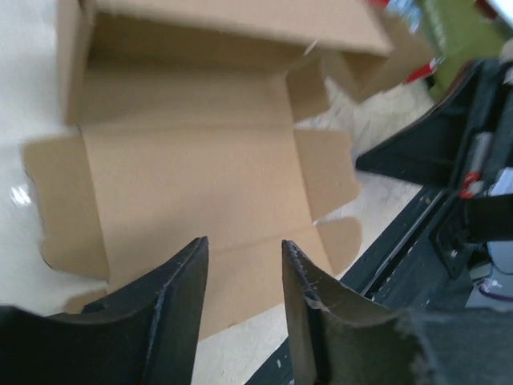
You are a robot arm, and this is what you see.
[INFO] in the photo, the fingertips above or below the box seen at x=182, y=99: below
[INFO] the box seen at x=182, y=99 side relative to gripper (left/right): left
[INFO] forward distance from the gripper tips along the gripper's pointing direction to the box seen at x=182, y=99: 119 millimeters
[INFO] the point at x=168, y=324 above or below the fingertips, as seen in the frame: below
